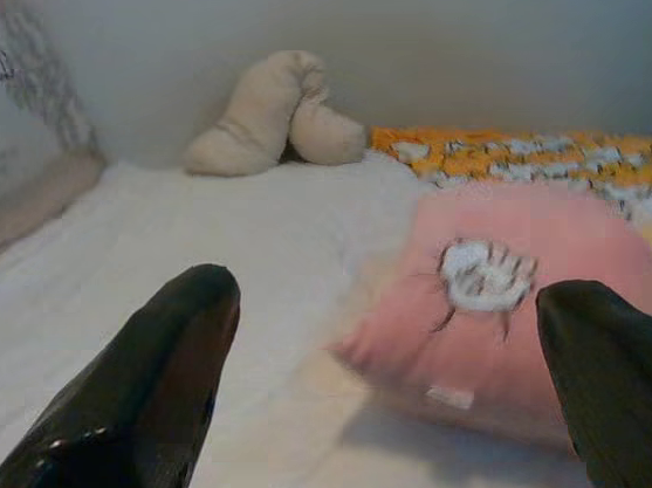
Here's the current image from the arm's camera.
- the pink pillow at pixel x=519, y=291 or the spot at pixel x=71, y=97 nearer to camera
- The pink pillow at pixel x=519, y=291.
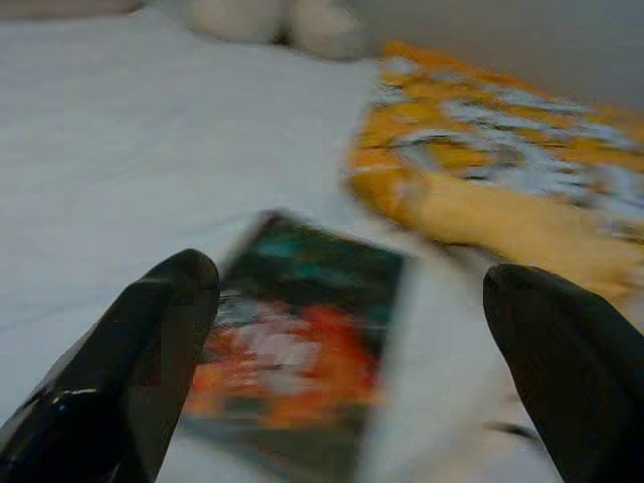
- the book at pixel x=302, y=347 or the spot at pixel x=140, y=157 nearer to camera
- The book at pixel x=302, y=347.
